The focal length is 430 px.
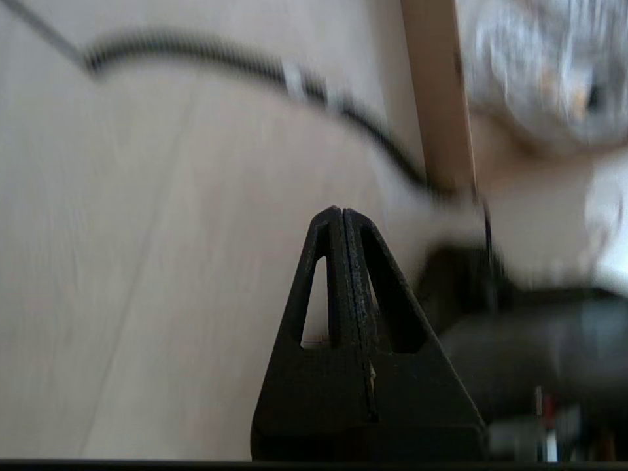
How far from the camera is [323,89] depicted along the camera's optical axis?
0.55m

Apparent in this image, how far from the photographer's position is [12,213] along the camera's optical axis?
532 millimetres

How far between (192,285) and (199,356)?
0.11 metres

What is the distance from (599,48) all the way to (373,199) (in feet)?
1.08

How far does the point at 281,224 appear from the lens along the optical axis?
0.60m

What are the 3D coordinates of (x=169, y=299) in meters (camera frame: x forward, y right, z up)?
(0.606, -0.209, -0.093)

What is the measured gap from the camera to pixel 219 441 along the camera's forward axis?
68.2 centimetres

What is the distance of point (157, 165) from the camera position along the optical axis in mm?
545

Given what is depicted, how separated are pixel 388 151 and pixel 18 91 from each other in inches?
18.28

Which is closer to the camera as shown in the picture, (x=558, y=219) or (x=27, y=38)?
(x=27, y=38)

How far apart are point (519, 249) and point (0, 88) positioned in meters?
0.75

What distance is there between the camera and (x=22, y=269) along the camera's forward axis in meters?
0.56

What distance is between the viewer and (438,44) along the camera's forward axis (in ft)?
1.60

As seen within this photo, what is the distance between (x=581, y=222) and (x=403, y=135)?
344 millimetres

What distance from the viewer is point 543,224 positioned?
68.4 cm

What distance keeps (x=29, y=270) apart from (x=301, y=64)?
45.0 cm

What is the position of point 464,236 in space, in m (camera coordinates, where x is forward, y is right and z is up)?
(0.667, 0.231, -0.002)

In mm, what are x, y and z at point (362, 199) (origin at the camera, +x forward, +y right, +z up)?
(614, 68, 51)

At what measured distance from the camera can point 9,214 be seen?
0.53 m
